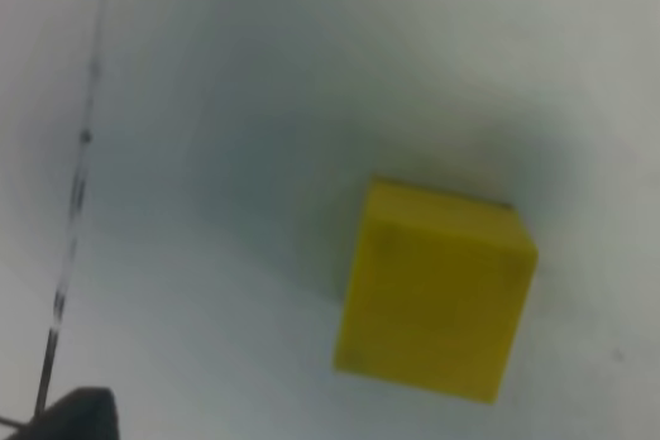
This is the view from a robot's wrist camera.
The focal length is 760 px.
<question>How far is the fingertip position from the yellow cube at pixel (x=435, y=292)? Don't use digits.</question>
<answer>three centimetres</answer>
